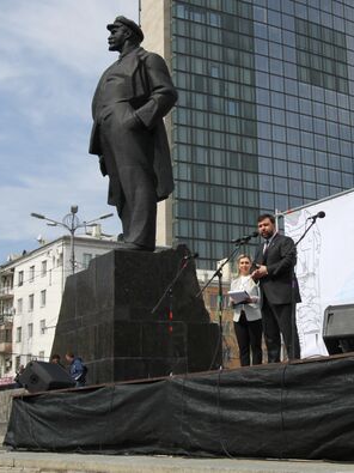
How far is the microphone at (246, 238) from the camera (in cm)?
789.5
